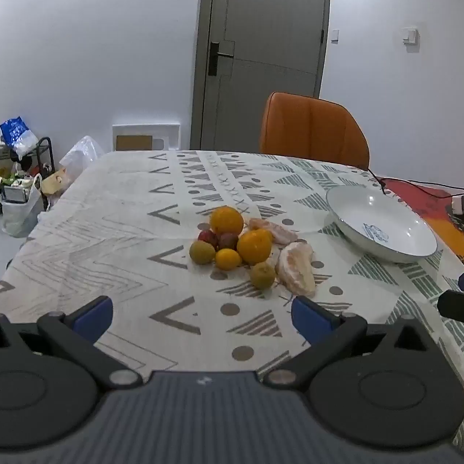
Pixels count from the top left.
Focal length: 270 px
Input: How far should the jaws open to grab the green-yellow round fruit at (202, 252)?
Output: approximately 28 mm
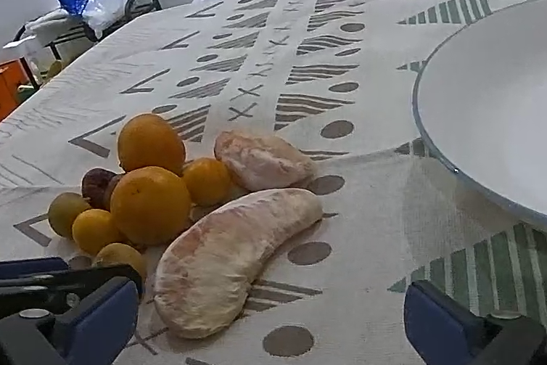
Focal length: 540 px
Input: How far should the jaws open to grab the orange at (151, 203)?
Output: approximately 40 mm
